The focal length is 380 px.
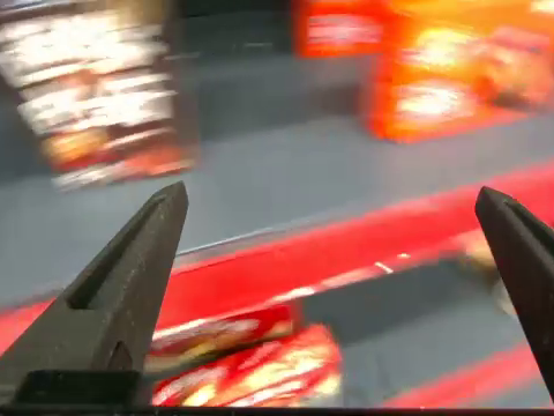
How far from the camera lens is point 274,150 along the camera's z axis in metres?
0.317

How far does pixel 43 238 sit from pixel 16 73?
108 mm

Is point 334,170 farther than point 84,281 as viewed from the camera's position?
Yes

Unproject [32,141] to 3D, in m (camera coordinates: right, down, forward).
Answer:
(-0.215, -0.059, 0.353)

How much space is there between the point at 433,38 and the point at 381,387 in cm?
47.2

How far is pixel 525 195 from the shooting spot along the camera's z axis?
0.284 meters

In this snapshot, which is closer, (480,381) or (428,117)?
(428,117)

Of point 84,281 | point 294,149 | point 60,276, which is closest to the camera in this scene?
point 84,281

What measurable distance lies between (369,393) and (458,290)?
0.237 meters

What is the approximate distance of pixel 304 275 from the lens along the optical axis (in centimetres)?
25.7

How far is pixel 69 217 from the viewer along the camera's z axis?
0.914ft

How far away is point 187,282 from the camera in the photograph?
0.238 m

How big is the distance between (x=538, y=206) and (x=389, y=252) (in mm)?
144

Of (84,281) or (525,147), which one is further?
(525,147)

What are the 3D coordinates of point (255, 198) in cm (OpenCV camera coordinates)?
(-1.4, -0.7, 27.8)

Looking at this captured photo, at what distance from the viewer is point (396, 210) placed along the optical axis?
10.31 inches

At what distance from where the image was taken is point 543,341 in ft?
0.274

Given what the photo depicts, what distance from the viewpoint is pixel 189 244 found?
0.819ft

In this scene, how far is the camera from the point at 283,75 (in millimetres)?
409

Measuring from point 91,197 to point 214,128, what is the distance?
0.381ft

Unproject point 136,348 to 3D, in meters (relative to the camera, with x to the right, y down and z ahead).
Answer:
(-0.031, 0.032, 0.087)

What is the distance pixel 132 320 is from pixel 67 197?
24.8 cm

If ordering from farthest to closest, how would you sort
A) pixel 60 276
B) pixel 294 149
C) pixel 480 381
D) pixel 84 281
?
pixel 480 381, pixel 294 149, pixel 60 276, pixel 84 281
